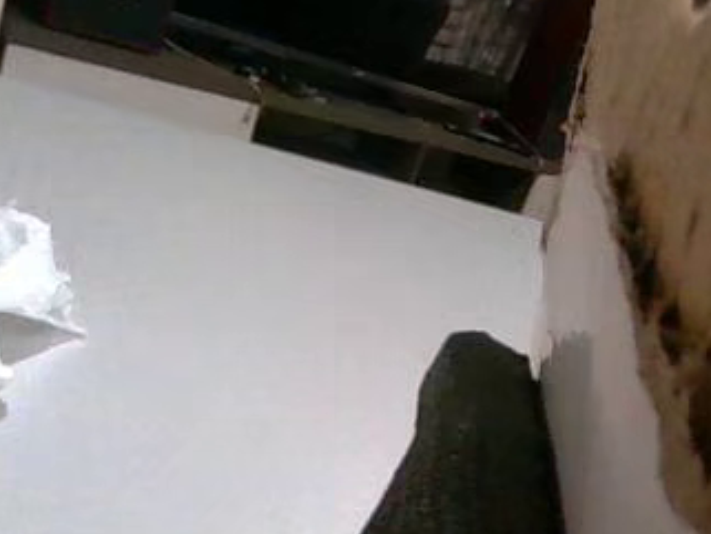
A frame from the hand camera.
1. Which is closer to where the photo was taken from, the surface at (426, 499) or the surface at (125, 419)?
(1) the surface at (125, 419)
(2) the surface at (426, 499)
(2)
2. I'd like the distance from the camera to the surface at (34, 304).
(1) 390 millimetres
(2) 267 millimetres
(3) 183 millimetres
(1)
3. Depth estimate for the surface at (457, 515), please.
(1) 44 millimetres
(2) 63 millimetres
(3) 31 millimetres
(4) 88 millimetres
(2)
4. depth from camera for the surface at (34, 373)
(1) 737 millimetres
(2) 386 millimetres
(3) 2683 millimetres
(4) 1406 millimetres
(2)
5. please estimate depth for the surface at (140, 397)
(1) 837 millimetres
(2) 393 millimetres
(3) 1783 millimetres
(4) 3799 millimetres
(2)
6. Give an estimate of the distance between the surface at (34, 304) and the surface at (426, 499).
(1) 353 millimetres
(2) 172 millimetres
(1)
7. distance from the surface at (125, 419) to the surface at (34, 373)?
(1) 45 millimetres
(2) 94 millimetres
(1)
